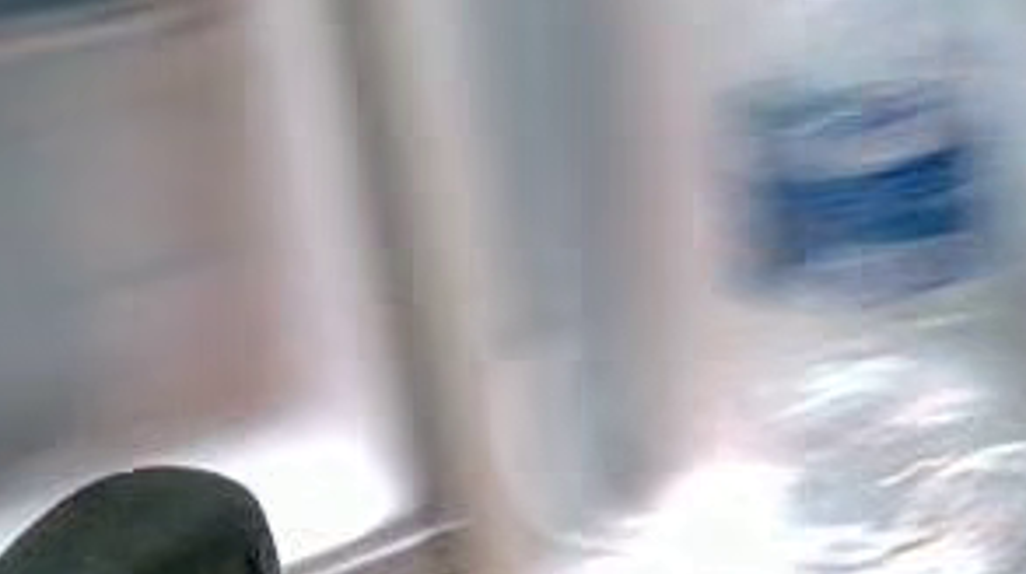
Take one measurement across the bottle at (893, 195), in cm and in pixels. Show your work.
Real size ≈ 6.0 cm
Edges: (743, 208), (987, 188)
Apparent size = sqrt((987 - 743)^2 + (208 - 188)^2) = 245 px
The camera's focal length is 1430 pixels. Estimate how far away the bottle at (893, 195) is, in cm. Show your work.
Distance from the camera = focal length * real size / apparent size = 1430 * 6.0 / 245 = 35.0 cm
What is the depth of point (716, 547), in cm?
38.3
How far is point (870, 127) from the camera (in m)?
0.347
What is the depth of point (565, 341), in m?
0.438
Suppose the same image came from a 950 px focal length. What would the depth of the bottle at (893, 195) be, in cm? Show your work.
Distance from the camera = focal length * real size / apparent size = 950 * 6.0 / 245 = 23.3 cm
